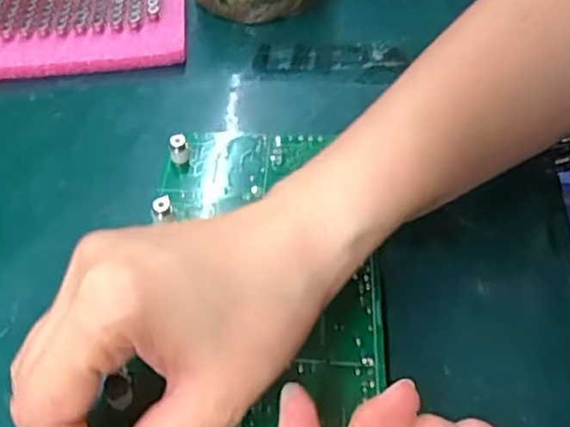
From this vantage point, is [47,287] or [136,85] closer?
[47,287]

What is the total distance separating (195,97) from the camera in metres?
0.400

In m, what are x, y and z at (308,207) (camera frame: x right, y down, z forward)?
(0.008, -0.002, 0.237)

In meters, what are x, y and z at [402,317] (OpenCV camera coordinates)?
(0.050, 0.045, 0.287)

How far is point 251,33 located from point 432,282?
0.771 ft

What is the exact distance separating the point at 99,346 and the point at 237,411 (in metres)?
0.050

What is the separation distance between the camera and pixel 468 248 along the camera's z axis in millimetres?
309

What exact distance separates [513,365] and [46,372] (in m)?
0.183

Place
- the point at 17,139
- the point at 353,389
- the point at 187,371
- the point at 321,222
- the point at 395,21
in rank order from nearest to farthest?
the point at 187,371 → the point at 321,222 → the point at 353,389 → the point at 17,139 → the point at 395,21

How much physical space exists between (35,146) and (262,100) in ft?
0.452

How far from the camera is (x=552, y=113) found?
29.6 centimetres

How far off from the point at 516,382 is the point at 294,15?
0.290 meters

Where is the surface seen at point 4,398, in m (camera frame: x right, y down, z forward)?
(-0.114, 0.075, 0.261)

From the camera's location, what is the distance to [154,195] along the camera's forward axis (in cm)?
34.8

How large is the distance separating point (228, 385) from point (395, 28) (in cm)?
31.1

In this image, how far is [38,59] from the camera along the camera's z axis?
0.408 metres

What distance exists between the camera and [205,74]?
1.363 feet

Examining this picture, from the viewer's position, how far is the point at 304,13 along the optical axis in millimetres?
457

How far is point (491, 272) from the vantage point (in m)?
0.304

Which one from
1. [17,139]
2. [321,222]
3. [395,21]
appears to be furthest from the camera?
[395,21]

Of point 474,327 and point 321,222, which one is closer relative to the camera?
point 321,222

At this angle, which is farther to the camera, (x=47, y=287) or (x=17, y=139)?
(x=17, y=139)

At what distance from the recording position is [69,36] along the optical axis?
1.386 ft
